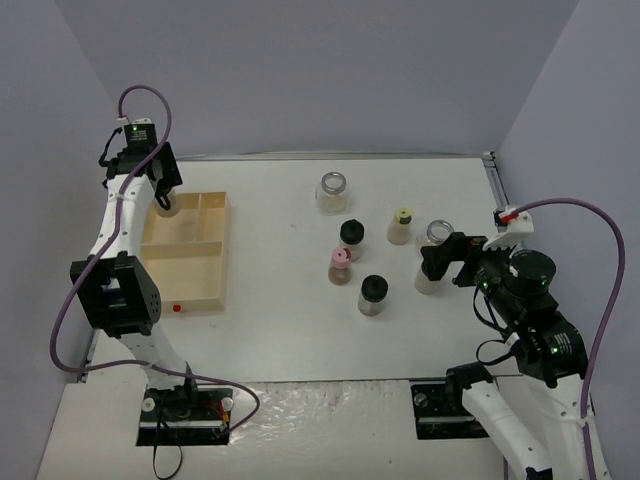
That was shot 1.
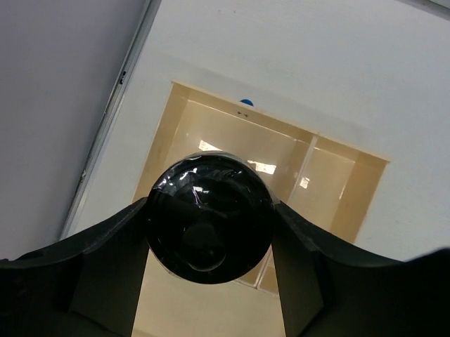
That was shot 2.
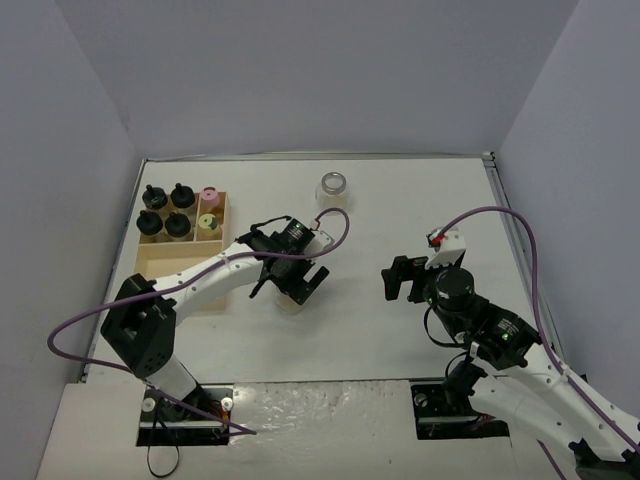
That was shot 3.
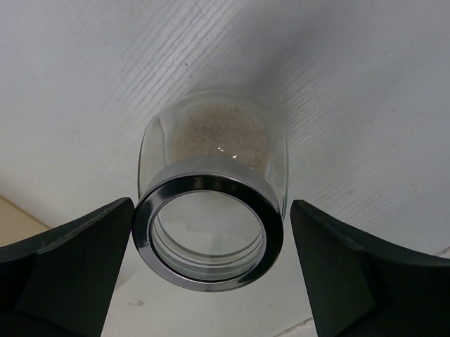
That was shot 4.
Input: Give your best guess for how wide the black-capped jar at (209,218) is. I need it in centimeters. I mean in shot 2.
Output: Approximately 5.7 cm
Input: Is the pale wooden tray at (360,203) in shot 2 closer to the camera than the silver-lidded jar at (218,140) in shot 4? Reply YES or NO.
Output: NO
